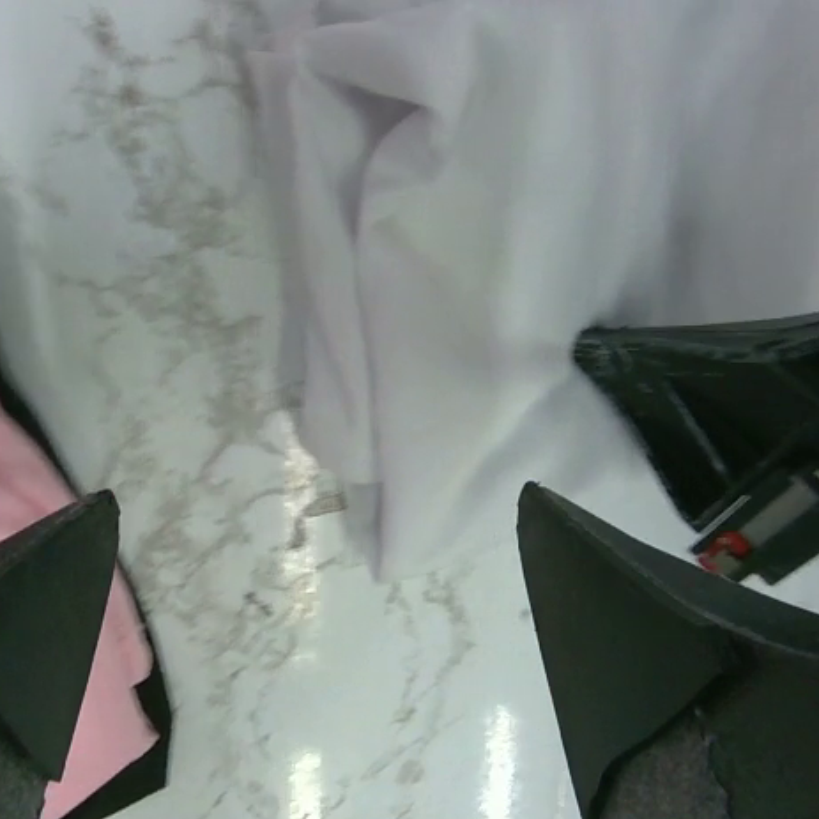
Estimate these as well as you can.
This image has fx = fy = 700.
<question>Is the white cloth seen at (512, 170) right of the claw?</question>
<answer>yes</answer>
<question>Is advancing the gripper 220 mm too little to take its fingertips up to the white cloth seen at (512, 170)?</question>
<answer>no</answer>
